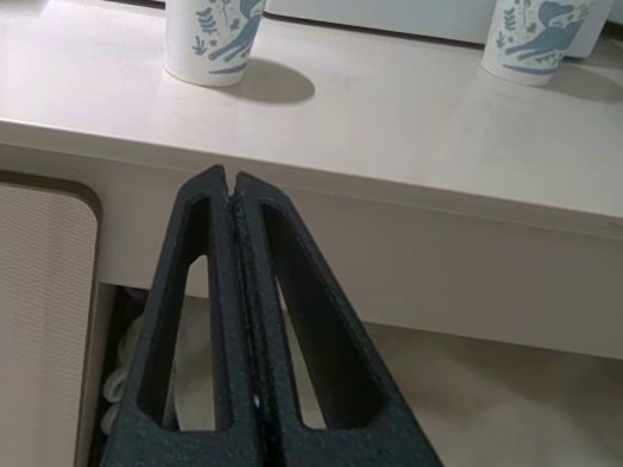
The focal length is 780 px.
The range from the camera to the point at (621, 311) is 50.7 cm.
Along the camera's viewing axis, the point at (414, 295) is 48.7 cm out.
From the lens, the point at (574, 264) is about 48.0 cm away.
